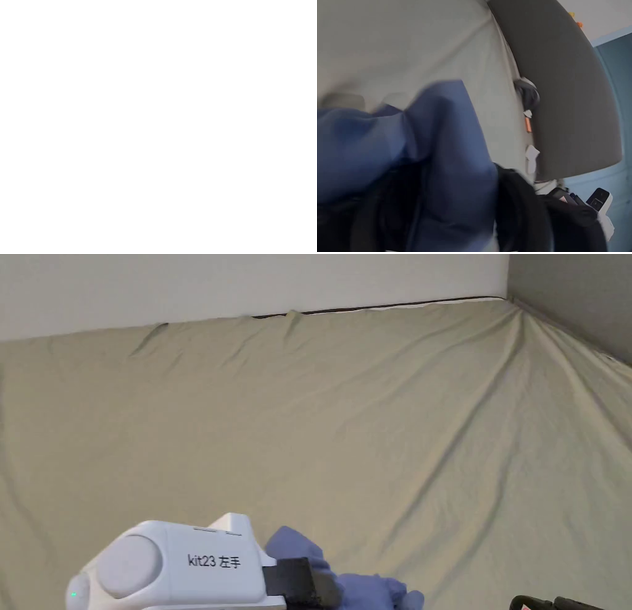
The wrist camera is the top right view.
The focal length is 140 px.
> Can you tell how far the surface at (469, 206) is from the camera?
About 8.3 centimetres
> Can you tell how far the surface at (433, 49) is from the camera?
About 21.5 centimetres
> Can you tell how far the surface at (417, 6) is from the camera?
About 19.6 centimetres
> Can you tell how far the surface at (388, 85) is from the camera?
About 14.0 centimetres
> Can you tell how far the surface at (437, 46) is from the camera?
About 22.8 centimetres
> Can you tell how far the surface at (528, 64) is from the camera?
About 70.4 centimetres
